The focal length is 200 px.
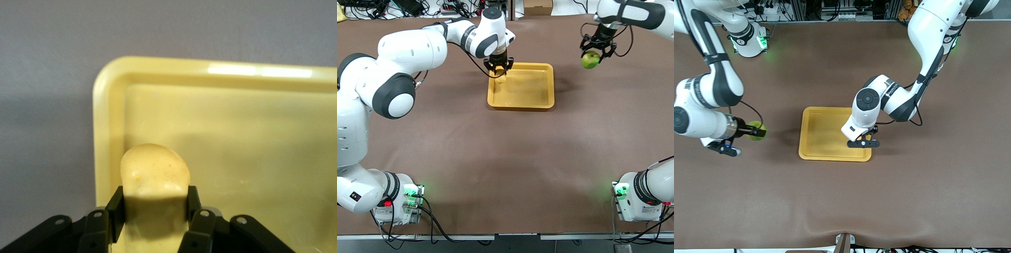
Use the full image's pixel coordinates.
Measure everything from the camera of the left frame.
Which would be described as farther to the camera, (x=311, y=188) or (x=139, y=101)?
(x=311, y=188)

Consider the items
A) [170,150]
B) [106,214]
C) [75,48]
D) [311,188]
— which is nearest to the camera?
[106,214]

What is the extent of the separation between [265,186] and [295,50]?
156mm

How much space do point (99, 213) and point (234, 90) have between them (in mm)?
177

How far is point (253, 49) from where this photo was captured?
214mm

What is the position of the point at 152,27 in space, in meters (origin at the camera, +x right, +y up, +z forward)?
(-0.018, 0.103, 0.207)

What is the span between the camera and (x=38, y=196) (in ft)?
0.787

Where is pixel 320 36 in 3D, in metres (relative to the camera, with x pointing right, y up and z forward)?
(0.158, 0.096, 0.212)

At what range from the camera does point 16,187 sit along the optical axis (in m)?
0.237

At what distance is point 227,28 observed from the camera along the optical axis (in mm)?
210

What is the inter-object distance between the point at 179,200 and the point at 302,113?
18.3 cm

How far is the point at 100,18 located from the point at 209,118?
15.3cm

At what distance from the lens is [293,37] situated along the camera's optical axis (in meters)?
0.213

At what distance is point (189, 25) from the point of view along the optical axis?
20.8 centimetres

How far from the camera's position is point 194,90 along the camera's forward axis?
221 mm

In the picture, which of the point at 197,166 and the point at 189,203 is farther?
the point at 197,166

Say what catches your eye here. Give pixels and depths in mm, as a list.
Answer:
- potato (155, 181): 133 mm

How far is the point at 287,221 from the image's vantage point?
0.255 meters
